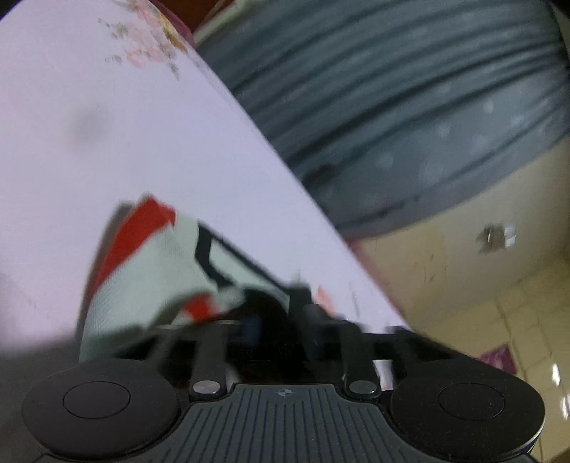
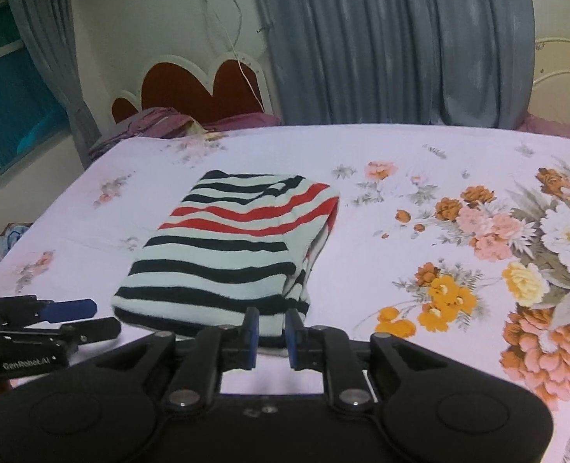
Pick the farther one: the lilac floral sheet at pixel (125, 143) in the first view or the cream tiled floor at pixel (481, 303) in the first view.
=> The cream tiled floor
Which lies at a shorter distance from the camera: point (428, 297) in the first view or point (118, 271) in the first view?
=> Point (118, 271) in the first view
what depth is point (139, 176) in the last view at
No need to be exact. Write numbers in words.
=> Sixty-two centimetres
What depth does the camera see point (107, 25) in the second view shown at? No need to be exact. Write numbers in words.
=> One hundred fifty-two centimetres
